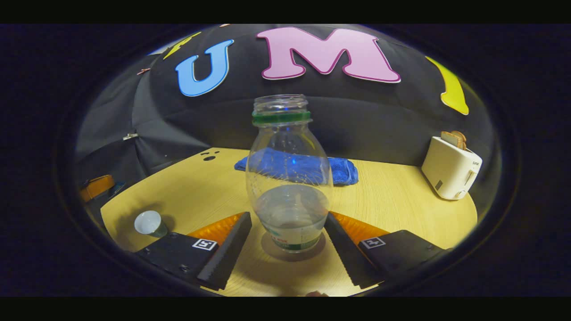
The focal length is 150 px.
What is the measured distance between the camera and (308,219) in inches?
3.96

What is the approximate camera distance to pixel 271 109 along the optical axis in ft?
0.243

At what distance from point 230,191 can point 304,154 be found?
27.9 cm

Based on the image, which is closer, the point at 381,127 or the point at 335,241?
the point at 335,241

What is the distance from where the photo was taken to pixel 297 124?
3.14 inches

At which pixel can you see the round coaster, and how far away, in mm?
(287, 257), 164 mm

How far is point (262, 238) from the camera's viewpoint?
0.649 feet

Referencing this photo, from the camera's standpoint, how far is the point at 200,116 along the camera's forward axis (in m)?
0.485

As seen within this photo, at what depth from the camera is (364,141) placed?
398 mm

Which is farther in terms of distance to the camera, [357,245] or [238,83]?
[238,83]

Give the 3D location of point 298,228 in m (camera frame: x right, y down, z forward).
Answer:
(0.010, 0.058, 0.103)

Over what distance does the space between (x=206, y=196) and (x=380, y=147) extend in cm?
53.2

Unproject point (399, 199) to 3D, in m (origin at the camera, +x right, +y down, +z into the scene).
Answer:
(0.268, 0.094, 0.250)

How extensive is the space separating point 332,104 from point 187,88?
1.802 feet

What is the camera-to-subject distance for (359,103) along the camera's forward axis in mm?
324

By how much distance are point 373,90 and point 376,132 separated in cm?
14.7

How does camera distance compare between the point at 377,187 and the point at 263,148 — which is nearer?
the point at 263,148

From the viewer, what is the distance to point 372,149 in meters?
0.409
